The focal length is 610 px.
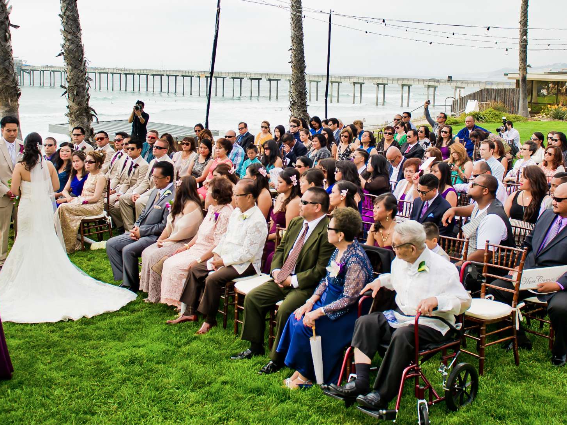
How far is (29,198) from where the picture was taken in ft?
23.6

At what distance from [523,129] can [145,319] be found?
73.2ft

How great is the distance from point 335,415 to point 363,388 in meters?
0.32

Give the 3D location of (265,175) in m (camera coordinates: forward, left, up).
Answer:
(8.38, 0.24, 0.51)

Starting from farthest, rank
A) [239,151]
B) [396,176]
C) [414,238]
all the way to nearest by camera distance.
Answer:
[239,151], [396,176], [414,238]

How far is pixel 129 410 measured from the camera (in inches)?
187

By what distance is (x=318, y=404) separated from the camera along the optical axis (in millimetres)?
4759

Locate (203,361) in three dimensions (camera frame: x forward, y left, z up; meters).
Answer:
(5.58, 0.71, -1.33)

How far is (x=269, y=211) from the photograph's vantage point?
23.3ft

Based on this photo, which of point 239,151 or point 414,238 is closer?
point 414,238

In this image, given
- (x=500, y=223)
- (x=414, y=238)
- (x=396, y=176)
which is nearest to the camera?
(x=414, y=238)

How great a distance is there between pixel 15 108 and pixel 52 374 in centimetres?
863

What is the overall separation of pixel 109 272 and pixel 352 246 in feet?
14.7

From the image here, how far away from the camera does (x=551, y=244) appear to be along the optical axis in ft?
18.2

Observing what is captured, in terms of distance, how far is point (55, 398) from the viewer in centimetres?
494

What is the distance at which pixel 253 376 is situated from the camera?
5221 mm

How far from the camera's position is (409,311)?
4.54 metres

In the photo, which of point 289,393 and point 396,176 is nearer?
point 289,393

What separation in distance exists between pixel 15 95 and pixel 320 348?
9878 millimetres

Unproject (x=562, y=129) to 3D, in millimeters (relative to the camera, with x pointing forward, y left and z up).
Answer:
(24522, -11661, 3443)

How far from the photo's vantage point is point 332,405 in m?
4.74

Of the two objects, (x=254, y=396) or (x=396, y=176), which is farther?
(x=396, y=176)

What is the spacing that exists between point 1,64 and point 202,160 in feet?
15.8
